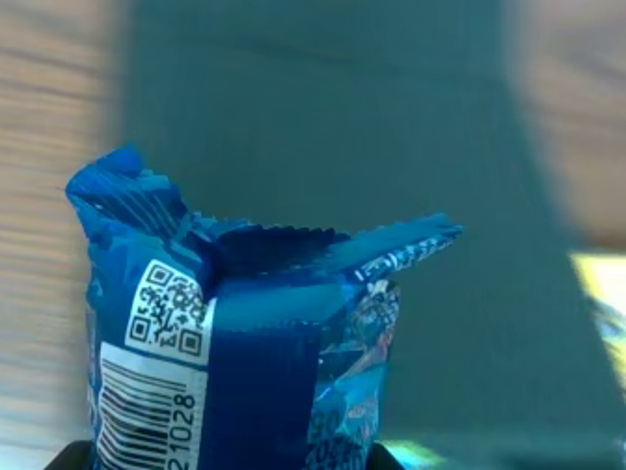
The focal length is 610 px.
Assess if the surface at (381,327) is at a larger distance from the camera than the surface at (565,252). no
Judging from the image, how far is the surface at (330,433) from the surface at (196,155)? 20.8 centimetres
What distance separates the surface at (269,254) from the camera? 8.9 centimetres
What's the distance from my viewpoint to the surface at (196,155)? 26.9 centimetres
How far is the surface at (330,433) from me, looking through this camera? 7.8 centimetres
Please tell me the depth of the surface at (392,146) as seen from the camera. 28.1 centimetres
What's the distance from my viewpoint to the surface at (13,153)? 24.5 centimetres
